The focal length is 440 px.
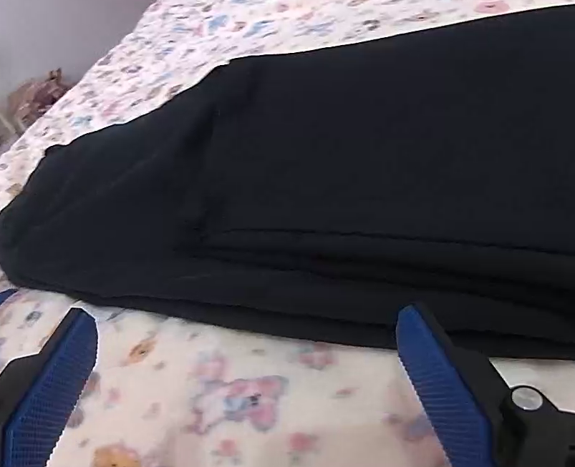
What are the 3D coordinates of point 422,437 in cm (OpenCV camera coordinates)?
(4.6, 6.9, 13.2)

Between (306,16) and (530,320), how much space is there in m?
0.462

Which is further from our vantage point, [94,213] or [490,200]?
[94,213]

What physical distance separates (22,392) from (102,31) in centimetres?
297.7

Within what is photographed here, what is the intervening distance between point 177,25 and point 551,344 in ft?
2.847

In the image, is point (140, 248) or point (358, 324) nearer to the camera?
point (358, 324)

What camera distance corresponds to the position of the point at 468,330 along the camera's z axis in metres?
0.152

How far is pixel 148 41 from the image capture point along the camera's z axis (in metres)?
0.803

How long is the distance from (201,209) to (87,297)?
0.357 ft

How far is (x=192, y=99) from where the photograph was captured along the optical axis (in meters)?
0.384

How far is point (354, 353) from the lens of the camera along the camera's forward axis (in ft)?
0.570

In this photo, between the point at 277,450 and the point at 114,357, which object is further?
the point at 114,357

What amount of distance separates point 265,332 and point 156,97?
46.8cm

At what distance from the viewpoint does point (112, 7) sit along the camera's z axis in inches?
99.73

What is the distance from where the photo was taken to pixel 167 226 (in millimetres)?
297

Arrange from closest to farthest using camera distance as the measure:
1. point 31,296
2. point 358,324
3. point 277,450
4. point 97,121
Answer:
1. point 277,450
2. point 358,324
3. point 31,296
4. point 97,121

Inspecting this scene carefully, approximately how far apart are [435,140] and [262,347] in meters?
0.127

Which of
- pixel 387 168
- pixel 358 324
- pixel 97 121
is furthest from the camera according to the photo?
pixel 97 121

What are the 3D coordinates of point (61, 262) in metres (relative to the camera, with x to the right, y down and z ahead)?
(-0.193, 0.028, 0.346)

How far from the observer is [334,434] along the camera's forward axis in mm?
148

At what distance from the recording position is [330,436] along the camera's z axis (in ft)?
0.485

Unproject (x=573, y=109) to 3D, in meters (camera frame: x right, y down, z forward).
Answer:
(0.127, -0.050, 0.160)

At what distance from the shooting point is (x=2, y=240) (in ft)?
1.501
